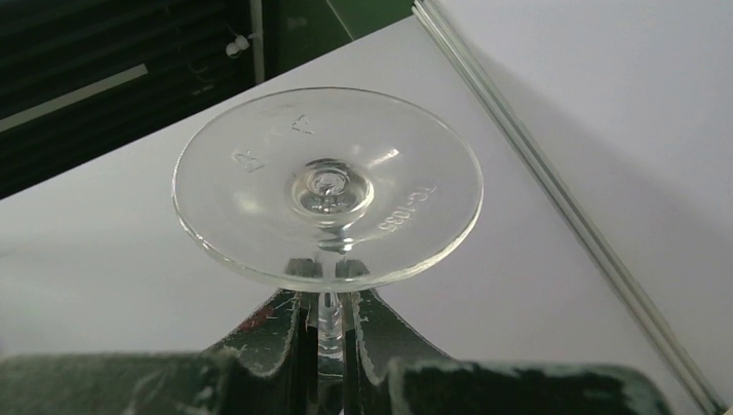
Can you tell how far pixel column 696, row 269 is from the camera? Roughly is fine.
Approximately 0.72 meters.

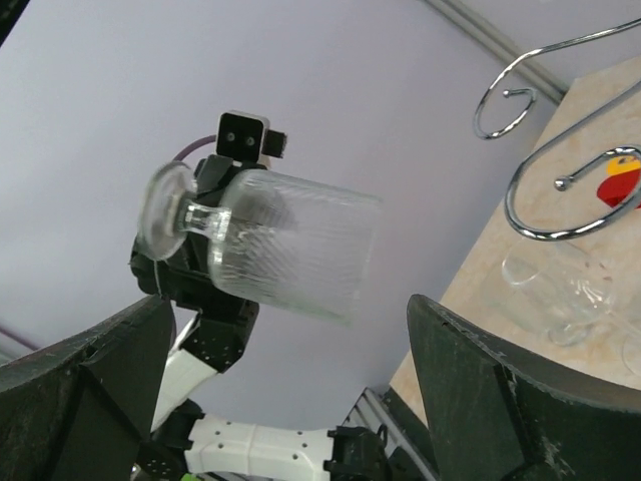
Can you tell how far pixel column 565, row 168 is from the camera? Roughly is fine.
Approximately 0.74 meters.

